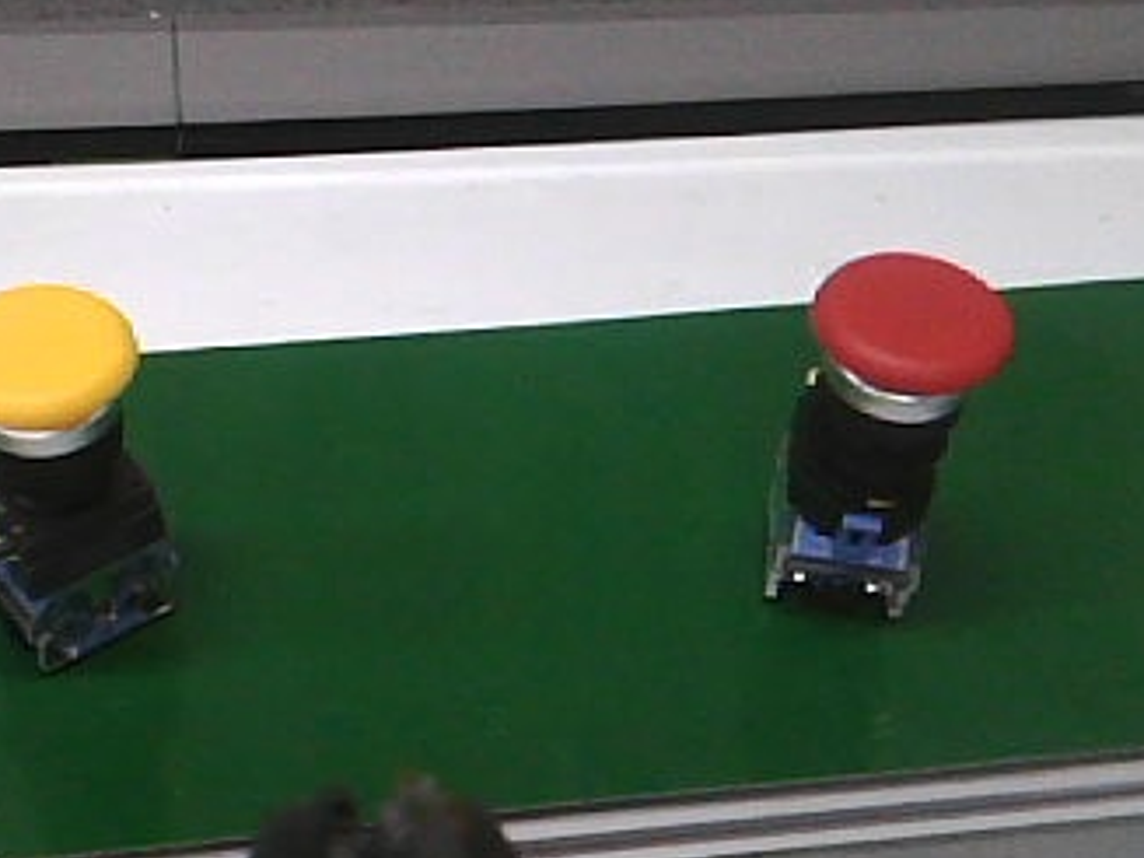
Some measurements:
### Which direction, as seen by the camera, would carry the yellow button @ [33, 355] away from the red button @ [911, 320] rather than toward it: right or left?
left

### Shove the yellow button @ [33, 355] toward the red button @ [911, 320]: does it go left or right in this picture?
right

